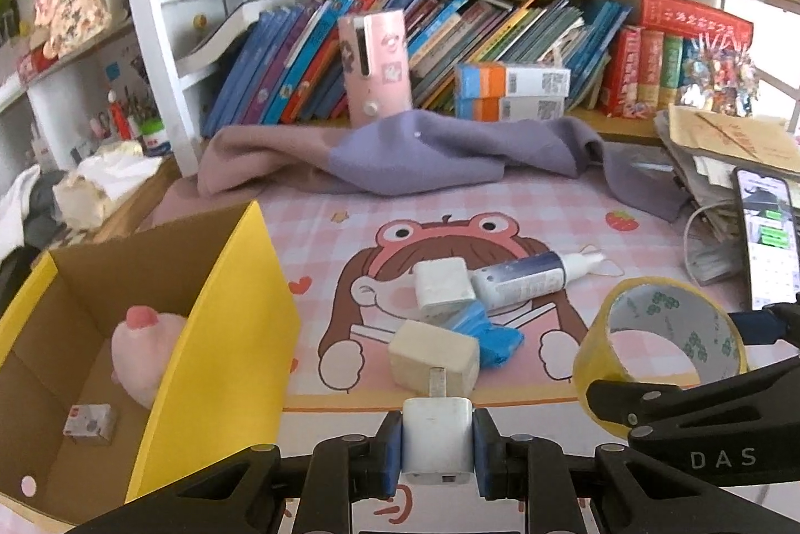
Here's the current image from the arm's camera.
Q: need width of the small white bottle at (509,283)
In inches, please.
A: roughly 1.3 inches
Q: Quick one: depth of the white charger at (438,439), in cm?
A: That's 12.9 centimeters.
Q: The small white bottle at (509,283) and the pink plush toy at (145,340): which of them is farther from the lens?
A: I'd go with the small white bottle.
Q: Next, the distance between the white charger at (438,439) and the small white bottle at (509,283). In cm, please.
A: My estimate is 19.3 centimeters.
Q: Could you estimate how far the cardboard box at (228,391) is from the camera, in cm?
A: It's roughly 19.6 centimeters from the lens.
